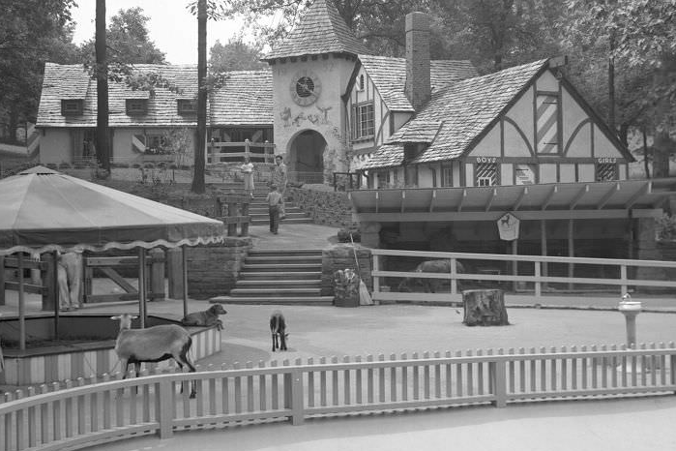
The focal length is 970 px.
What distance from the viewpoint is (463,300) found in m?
19.2

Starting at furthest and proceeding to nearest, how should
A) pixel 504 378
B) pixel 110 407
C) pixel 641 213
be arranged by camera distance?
1. pixel 641 213
2. pixel 504 378
3. pixel 110 407

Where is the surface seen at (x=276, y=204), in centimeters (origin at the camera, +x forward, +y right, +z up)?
(2950, -187, 63)

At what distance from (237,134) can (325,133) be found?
914cm

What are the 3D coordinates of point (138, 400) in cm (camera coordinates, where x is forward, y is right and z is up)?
(1065, -218, -191)

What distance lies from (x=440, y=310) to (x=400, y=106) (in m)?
14.7

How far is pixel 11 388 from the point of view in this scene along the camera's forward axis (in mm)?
12598

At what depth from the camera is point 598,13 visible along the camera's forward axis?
85.1ft

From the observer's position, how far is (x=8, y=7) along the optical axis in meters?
33.1

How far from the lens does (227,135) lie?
48.7m

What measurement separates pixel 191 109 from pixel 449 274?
1083 inches

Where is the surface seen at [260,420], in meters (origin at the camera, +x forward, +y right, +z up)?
(10.38, -0.83, -2.08)

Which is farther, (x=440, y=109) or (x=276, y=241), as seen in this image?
(x=440, y=109)

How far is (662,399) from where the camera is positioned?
12050 mm

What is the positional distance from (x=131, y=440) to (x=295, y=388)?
183cm

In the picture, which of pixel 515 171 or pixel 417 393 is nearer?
pixel 417 393

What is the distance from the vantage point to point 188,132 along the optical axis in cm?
4624

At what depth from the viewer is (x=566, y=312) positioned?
841 inches

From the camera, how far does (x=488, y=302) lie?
18.8m

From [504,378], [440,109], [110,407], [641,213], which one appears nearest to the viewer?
[110,407]

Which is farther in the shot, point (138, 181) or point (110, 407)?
point (138, 181)

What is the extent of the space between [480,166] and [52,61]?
37.4 meters

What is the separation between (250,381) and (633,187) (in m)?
18.7
